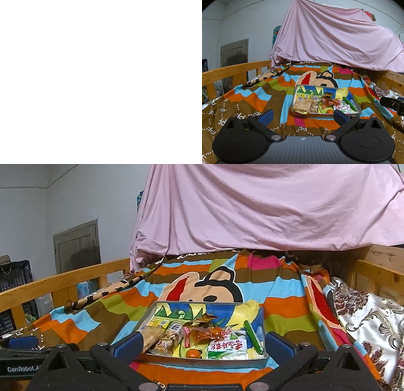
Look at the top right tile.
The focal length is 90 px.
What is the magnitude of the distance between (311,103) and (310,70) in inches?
14.89

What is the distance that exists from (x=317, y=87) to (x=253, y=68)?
0.478 meters

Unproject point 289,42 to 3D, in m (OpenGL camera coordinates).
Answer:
(-0.155, 0.487, -0.922)

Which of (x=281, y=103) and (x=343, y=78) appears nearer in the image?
(x=281, y=103)

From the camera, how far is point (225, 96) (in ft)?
0.990

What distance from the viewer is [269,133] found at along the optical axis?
0.063m

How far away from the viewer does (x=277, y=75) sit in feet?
2.263

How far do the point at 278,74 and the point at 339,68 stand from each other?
50.6 cm

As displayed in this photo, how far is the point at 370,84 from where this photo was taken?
656 mm

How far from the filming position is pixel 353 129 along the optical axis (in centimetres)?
7.5

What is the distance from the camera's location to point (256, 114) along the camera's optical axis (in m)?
0.288

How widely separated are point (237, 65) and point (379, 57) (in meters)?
1.101

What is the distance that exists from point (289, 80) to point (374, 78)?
0.873 meters

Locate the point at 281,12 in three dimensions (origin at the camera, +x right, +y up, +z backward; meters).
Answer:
(-0.316, 1.078, -0.982)

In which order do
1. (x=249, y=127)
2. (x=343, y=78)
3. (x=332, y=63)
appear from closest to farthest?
(x=249, y=127), (x=343, y=78), (x=332, y=63)

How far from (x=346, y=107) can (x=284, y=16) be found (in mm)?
1315

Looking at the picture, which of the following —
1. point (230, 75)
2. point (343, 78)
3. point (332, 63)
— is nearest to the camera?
point (230, 75)

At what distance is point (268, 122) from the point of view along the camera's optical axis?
11.6cm

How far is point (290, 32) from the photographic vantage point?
0.922m

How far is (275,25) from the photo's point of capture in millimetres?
1062

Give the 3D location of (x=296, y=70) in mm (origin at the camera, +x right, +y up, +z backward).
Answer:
(-56, 138, -752)

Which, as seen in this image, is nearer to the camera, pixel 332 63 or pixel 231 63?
pixel 332 63

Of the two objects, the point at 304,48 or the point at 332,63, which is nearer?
the point at 332,63
